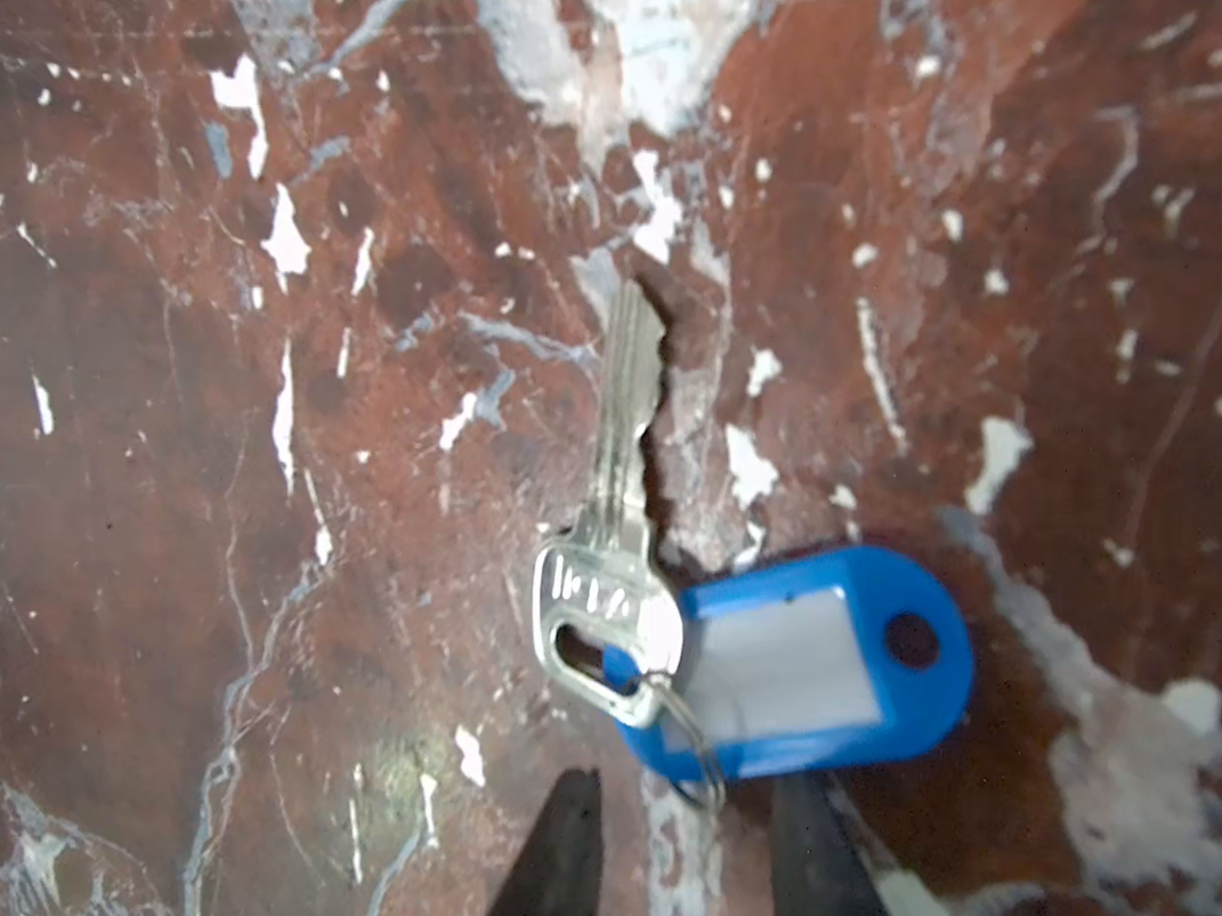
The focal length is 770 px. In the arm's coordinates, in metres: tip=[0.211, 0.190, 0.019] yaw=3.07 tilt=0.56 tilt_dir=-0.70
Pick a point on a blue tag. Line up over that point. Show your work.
Blue tag: pixel (804, 659)
Where the gripper would land: (680, 789)
Gap right in the image ≈ 0.015 m
Gap up in the image ≈ 0.019 m
Image right, in the arm's axes = (cos(yaw), sin(yaw)) = (cos(3.07), sin(3.07)) = (-0.997, 0.072)
Image up, in the arm's axes = (-sin(yaw), cos(yaw)) = (-0.072, -0.997)
Move = gap right · image right + gap up · image up = 0.015 · (-0.997, 0.072) + 0.019 · (-0.072, -0.997) = (-0.016, -0.018) m
New position = tip + move = (0.211, 0.190) + (-0.016, -0.018) = (0.195, 0.172) m
Distance to move = √((-0.016)² + (-0.018)²) = 0.024 m
Already lined up (within 0.02 m)? 0.024 ≥ 0.02, so no
